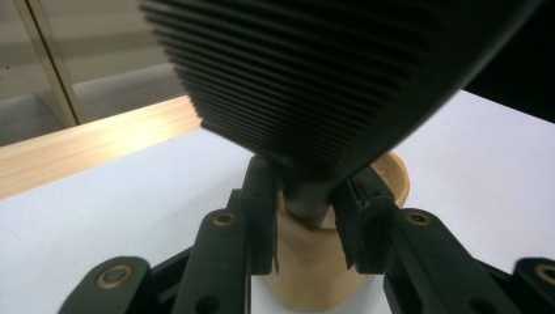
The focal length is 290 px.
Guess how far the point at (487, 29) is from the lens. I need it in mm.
Roughly 37 millimeters
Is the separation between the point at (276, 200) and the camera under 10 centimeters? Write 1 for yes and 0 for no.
1
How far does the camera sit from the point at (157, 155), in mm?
Roughly 242 millimeters
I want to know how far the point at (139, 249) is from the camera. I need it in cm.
Roughly 17.4 centimeters
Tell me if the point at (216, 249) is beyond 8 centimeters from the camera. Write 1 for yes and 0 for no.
0
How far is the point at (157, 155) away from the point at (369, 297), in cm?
Roughly 19.4 centimeters
